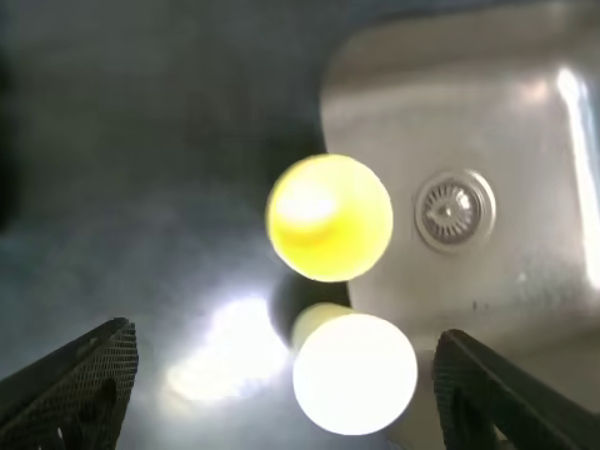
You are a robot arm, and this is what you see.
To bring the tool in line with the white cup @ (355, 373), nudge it right.
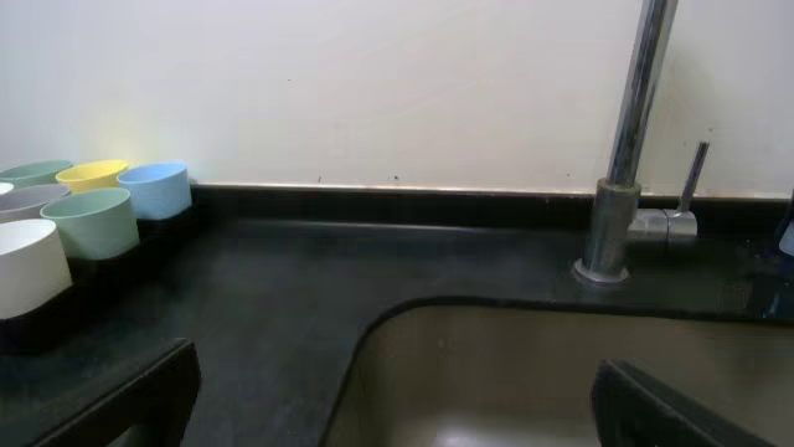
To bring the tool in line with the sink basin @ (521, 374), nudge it right.
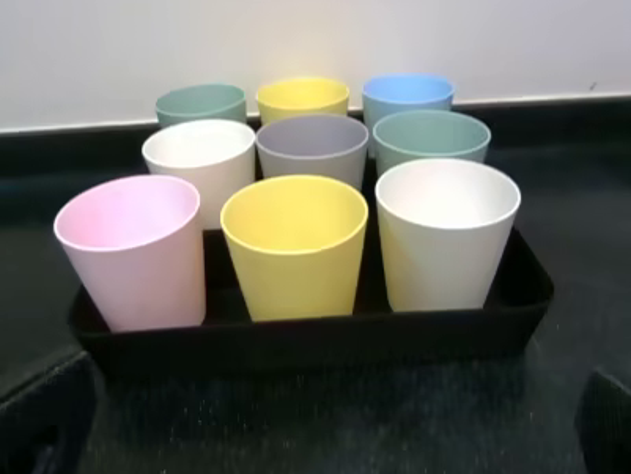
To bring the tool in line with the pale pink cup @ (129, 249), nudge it left.
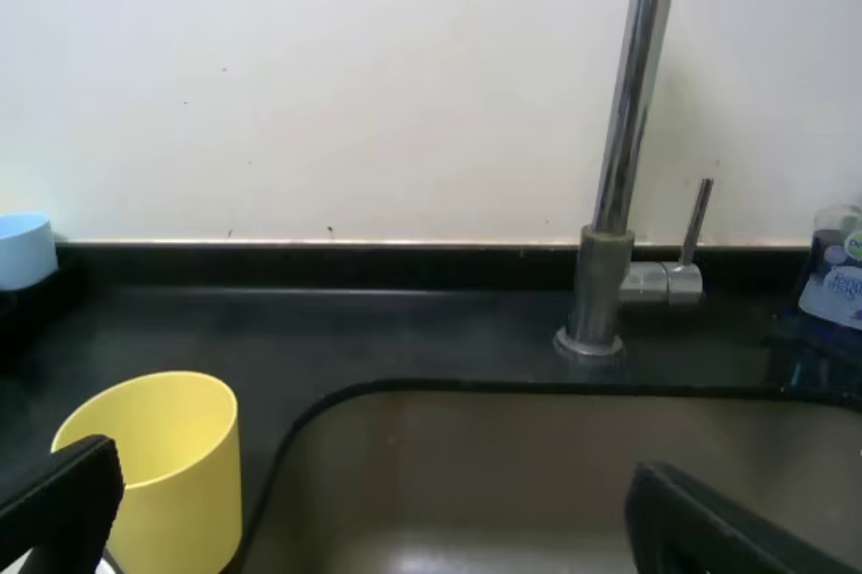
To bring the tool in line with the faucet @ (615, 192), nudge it right.
